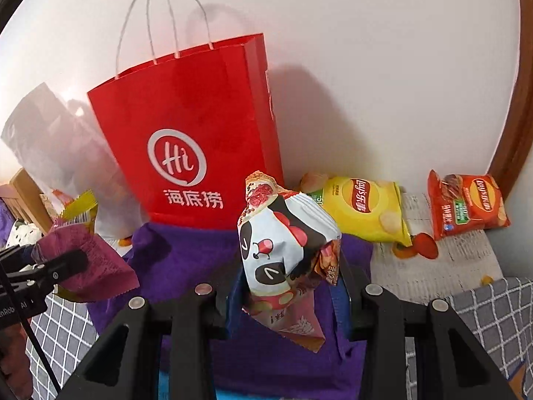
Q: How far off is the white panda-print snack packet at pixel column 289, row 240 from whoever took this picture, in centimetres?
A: 9 centimetres
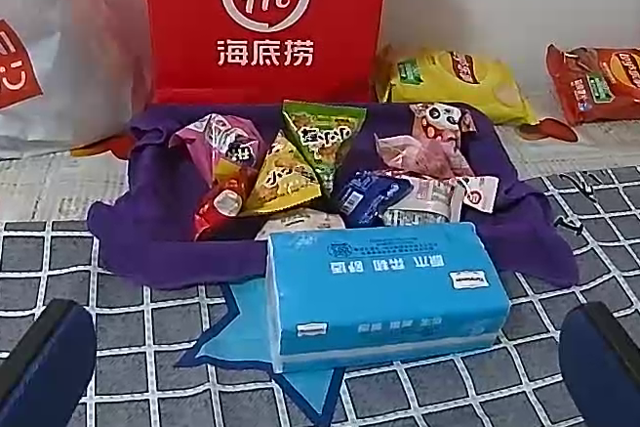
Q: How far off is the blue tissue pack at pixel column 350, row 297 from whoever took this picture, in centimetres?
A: 37 centimetres
